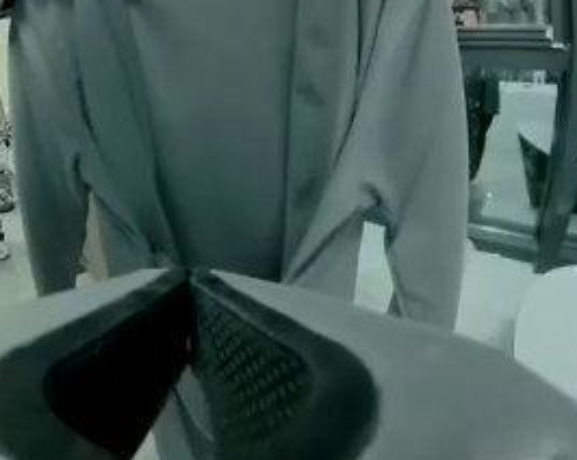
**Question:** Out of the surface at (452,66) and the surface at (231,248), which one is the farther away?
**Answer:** surface at (231,248)

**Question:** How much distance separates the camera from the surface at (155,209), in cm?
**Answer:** 31.2

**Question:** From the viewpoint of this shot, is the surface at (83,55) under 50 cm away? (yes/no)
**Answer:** yes

